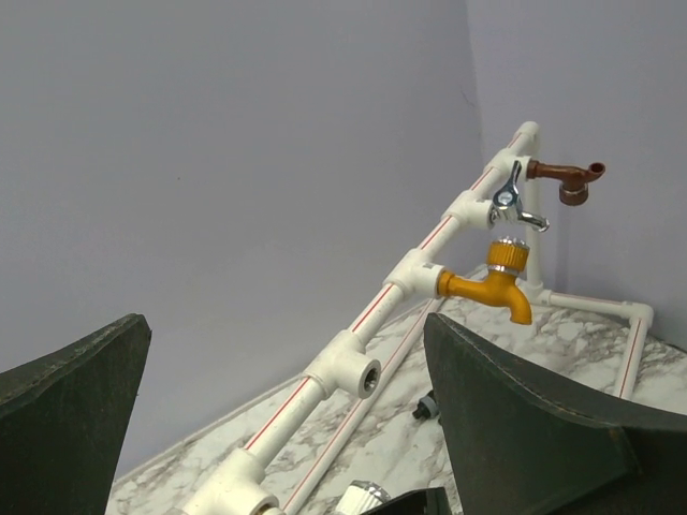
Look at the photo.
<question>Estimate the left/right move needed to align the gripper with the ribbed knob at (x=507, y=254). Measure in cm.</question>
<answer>Approximately 20.8 centimeters to the right.</answer>
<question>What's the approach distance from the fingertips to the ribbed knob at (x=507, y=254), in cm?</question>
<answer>Still 22.1 centimeters.</answer>
